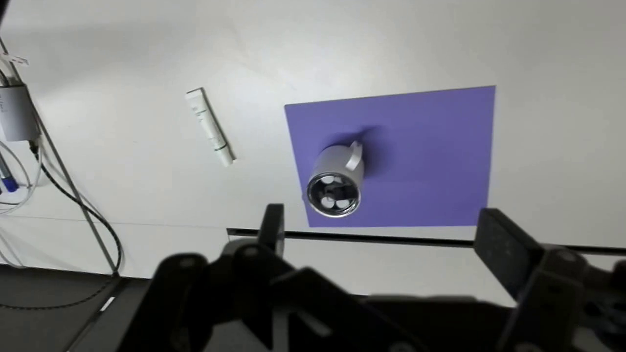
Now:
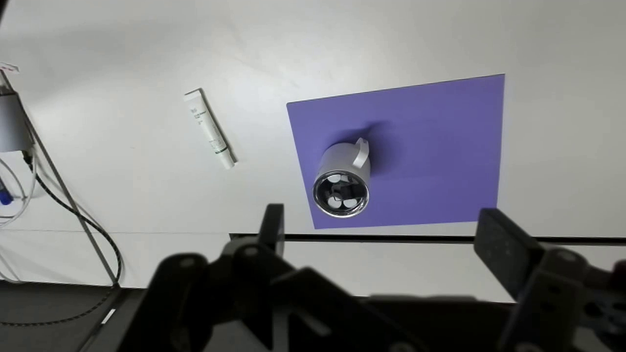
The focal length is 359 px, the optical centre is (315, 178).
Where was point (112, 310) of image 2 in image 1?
[111, 298]
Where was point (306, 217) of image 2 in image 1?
[302, 216]
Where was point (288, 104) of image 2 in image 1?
[286, 106]
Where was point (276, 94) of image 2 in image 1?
[274, 96]
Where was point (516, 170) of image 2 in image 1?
[505, 178]
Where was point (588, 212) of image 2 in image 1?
[574, 221]
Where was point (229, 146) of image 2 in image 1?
[228, 144]
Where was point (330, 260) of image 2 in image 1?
[325, 258]
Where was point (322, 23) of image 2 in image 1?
[321, 29]
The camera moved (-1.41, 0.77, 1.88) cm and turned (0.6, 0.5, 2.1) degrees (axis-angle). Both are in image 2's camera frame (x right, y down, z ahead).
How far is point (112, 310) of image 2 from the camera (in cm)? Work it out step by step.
Match in image 1: (111, 298)
Lens distortion: small
Corrected for the turn = (111, 298) rotated by (-0.6, -0.5, -2.1) degrees = (111, 310)
Shift in x = 111 − 112 = -1 px, too small to triangulate
Depth by eye ≈ 90.3 cm
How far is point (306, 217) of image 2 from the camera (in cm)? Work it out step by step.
Match in image 1: (302, 216)
Lens distortion: small
Corrected for the turn = (302, 216) rotated by (-0.6, -0.5, -2.1) degrees = (300, 220)
Shift in x = 300 − 306 = -6 px, too small to triangulate
Depth by eye ≈ 69.8 cm
